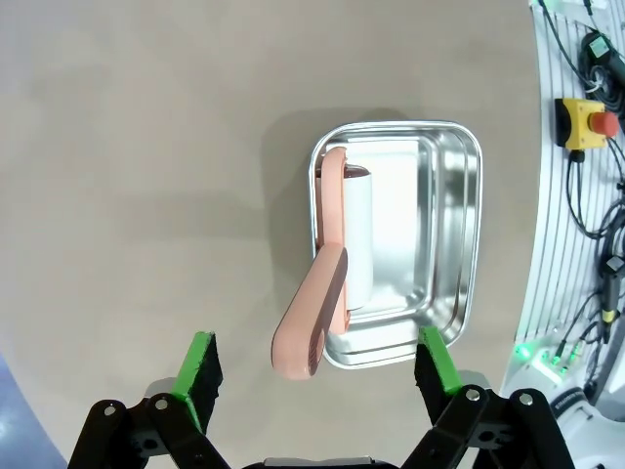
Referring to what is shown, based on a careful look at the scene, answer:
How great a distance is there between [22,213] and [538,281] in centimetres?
72.1

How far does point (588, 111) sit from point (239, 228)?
1.707 feet

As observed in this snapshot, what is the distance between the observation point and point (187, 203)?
0.855ft

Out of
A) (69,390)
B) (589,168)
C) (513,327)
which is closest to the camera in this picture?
(69,390)

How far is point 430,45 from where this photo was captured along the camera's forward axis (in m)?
0.252

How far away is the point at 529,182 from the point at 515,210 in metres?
0.034

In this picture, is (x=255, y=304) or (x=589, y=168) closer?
(x=255, y=304)

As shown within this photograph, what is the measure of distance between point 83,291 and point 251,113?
0.210m

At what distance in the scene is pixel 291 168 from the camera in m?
0.266

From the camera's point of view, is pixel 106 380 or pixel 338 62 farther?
pixel 106 380

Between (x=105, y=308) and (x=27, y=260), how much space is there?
0.089 m

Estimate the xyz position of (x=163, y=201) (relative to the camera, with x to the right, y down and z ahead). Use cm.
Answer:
(-11.4, -2.9, 25.7)

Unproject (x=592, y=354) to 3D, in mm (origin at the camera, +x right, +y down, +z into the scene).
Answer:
(664, 270, 619)

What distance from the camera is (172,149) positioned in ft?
0.809

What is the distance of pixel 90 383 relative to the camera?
0.961 ft

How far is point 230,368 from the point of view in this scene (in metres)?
0.311

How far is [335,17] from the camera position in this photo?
23.5 cm

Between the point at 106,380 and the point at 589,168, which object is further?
the point at 589,168

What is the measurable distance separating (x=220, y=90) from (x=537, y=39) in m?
0.491

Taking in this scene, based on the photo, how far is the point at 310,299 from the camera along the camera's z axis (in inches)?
6.47

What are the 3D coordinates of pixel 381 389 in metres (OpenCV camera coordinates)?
(0.074, 0.159, 0.351)

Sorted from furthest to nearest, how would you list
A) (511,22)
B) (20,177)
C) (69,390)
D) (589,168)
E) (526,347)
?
(526,347)
(589,168)
(69,390)
(511,22)
(20,177)

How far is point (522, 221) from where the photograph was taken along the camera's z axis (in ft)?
1.044
